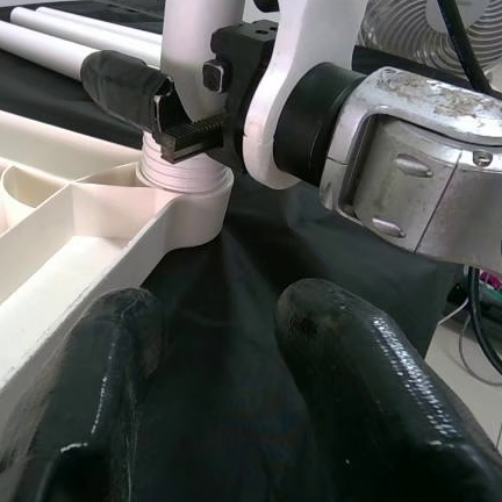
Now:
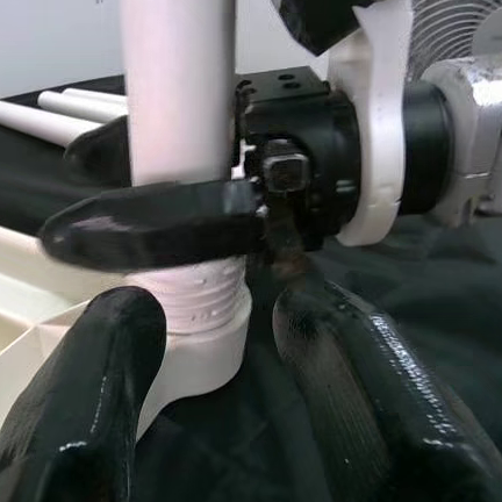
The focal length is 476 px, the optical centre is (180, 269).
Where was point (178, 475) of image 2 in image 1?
[175, 311]
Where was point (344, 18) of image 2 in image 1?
out of view
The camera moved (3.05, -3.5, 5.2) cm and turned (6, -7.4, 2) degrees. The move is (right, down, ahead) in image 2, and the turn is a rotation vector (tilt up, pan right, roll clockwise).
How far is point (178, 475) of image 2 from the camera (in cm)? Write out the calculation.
Same point in image 1: (175, 311)
Lens distortion: small
Without the rotation = (175, 311) rotated by (-6, 7.4, -2) degrees = (240, 362)
Parallax in y = 362 - 475 = -113 px
Pixels from centre = 362 - 269 = 93 px
Depth = (focal length × move down - pixels from centre × move ahead) / parallax = (476 × (-3.5) - 93 × 5.2) / (-113) = (-1666 - 483.6) / (-113) = -2149.6 / (-113) = 19.0 cm
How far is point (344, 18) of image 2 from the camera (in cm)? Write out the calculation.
Same point in image 1: out of view, so can't triangulate
Depth ≈ 12.1 cm
